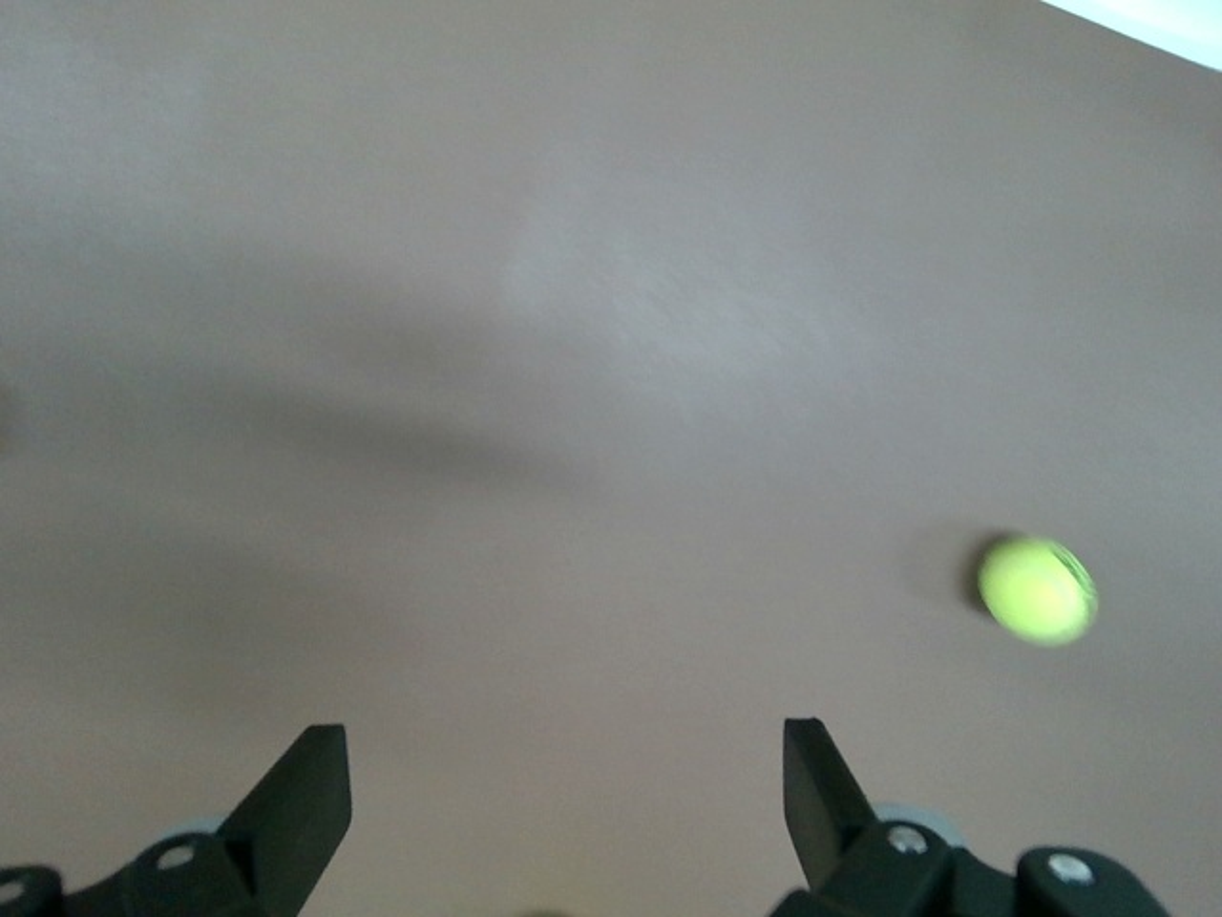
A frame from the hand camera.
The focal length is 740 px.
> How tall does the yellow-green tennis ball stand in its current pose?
0.059 metres
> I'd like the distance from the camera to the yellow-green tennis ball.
0.487 metres
